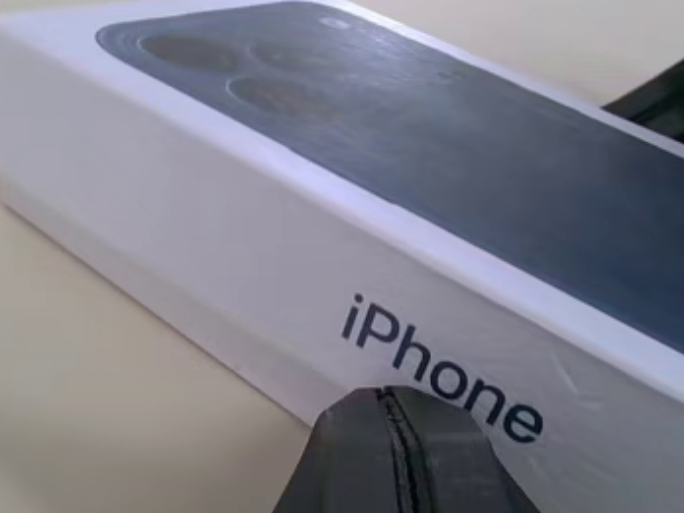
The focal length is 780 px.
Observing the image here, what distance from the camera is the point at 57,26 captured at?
127 mm

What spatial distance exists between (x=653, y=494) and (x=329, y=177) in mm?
55

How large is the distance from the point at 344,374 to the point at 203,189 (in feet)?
0.11

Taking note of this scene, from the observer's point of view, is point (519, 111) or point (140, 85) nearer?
point (140, 85)

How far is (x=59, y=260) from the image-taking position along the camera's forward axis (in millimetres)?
133

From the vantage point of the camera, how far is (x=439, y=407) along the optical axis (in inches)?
3.31

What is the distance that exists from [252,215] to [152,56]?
0.04m

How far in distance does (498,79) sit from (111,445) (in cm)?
11.5

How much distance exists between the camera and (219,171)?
0.348 ft

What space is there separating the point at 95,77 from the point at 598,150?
0.301 ft

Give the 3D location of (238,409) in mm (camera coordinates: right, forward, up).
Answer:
(-16, 117, -24)

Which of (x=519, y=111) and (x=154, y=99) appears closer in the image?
(x=154, y=99)

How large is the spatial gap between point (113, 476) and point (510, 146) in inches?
3.38

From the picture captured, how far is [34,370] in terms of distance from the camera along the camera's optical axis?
0.11 m

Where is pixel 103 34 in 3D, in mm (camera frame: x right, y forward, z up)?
(-39, 129, 36)

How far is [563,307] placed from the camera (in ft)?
0.29

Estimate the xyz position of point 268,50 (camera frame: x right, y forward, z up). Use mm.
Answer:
(-13, 146, 37)

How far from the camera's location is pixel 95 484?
99 mm

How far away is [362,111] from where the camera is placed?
0.427 ft

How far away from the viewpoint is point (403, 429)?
0.08 metres
